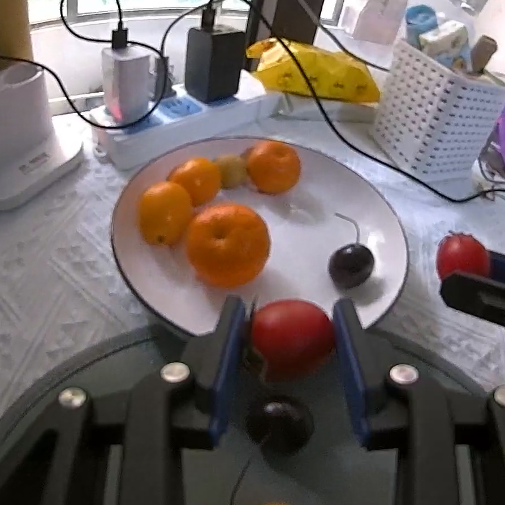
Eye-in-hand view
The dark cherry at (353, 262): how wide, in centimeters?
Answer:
About 2.7 centimeters.
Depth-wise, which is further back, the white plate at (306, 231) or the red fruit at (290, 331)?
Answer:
It would be the white plate.
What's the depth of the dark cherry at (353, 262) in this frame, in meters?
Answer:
Estimated at 0.193 meters.
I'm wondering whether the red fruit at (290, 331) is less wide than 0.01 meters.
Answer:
no
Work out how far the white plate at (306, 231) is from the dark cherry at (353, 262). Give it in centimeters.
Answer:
roughly 5.1 centimeters
